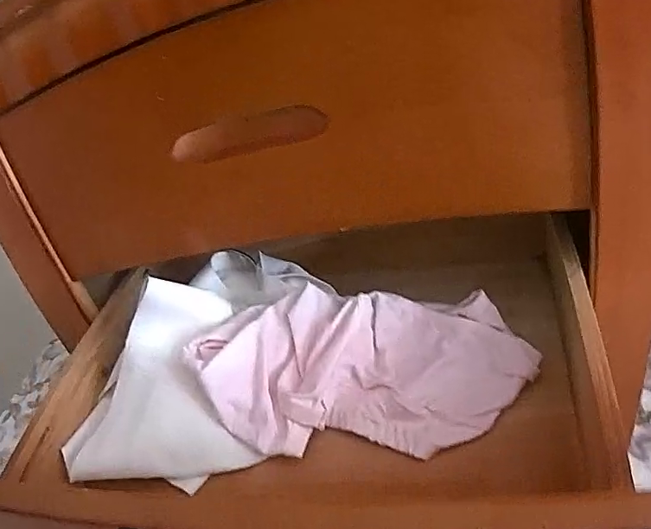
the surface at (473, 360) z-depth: 320 millimeters.
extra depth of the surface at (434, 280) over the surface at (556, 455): 165 millimeters.
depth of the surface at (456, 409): 301 millimeters.
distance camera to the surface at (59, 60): 287 millimeters.
